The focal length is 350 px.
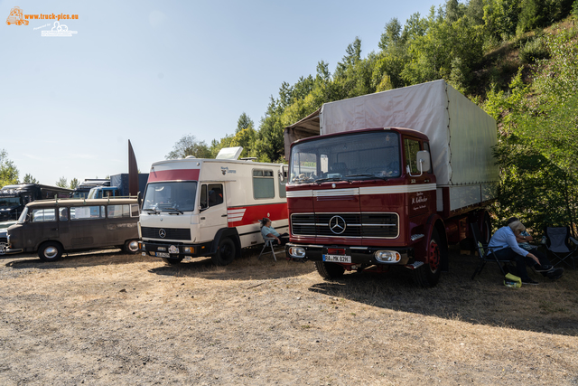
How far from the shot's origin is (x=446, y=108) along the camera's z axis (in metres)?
6.71

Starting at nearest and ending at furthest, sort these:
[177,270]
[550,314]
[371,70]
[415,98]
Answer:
[550,314], [415,98], [177,270], [371,70]

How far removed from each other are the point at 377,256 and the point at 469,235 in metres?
4.84

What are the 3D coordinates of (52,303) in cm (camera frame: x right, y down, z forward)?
(-433, 202, 647)

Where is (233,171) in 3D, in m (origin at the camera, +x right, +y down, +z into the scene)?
(-1.52, -0.59, 9.63)

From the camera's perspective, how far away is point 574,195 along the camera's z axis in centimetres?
851

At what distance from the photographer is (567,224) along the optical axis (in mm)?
8266

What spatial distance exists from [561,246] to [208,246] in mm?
7857

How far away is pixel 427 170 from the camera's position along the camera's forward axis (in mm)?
6074

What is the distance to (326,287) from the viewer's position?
6.72m

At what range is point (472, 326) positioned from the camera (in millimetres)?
4602

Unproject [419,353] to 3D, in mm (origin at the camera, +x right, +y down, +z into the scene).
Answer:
(1434, 1756, 3873)

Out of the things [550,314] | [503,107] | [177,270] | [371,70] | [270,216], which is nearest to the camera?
[550,314]

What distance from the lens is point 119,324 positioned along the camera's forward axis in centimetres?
520

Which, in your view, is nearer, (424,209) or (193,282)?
(424,209)

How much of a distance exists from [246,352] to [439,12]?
7737cm

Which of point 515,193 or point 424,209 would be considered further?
point 515,193

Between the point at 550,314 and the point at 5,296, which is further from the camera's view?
the point at 5,296

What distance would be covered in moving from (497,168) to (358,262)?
8.20 meters

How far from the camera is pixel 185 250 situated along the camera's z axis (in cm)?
849

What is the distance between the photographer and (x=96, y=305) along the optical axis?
6188 millimetres

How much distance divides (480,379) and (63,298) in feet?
23.0

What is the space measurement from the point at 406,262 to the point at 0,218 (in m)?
17.0
